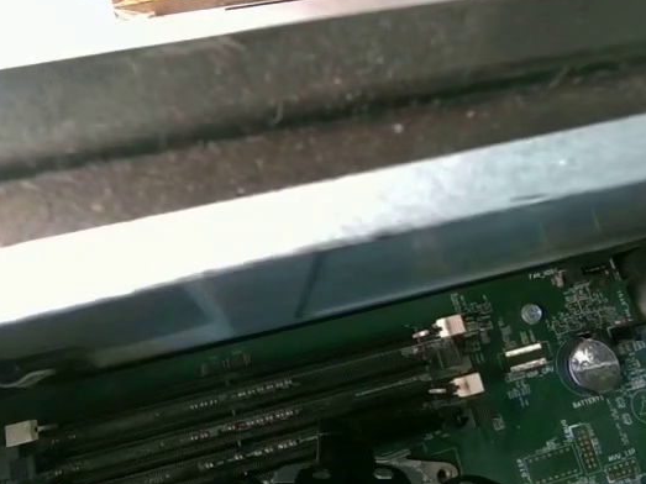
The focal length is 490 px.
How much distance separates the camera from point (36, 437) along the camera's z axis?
0.15 meters

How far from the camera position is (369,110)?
38mm

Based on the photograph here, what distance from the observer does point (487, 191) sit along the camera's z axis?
0.04 metres

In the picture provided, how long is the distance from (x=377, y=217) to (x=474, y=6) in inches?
0.78

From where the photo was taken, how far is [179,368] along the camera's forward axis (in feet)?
0.57

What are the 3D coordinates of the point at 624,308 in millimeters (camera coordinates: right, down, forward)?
(122, 27, 198)

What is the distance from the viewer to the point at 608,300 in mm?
198

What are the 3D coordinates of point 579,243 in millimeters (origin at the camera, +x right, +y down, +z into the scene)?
(94, 1, 180)

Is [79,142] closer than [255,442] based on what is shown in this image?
Yes

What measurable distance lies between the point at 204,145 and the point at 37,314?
1.7 centimetres

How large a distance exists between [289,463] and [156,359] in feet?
0.20

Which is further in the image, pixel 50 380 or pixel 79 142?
pixel 50 380

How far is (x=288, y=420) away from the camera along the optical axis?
0.17 m

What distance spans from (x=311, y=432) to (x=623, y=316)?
13.3 cm

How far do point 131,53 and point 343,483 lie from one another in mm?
95

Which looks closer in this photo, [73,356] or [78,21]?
[73,356]

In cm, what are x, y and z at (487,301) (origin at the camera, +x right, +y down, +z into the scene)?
(6.4, 2.4, 19.2)

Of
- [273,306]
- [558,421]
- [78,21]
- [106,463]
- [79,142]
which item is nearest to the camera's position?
[79,142]

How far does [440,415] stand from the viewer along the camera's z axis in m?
0.17

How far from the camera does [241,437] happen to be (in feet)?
0.55

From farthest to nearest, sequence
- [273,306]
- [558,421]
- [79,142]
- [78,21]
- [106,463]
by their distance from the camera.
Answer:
[78,21], [558,421], [106,463], [273,306], [79,142]

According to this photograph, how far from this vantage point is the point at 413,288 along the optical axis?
18.0cm

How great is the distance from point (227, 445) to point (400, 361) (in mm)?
68
